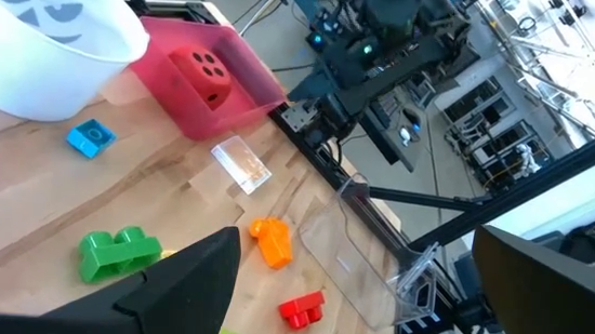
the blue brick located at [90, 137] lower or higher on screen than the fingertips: higher
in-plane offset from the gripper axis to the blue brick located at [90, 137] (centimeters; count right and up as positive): [-26.8, -3.1]
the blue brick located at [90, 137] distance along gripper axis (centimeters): 27.1
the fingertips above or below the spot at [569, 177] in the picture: below
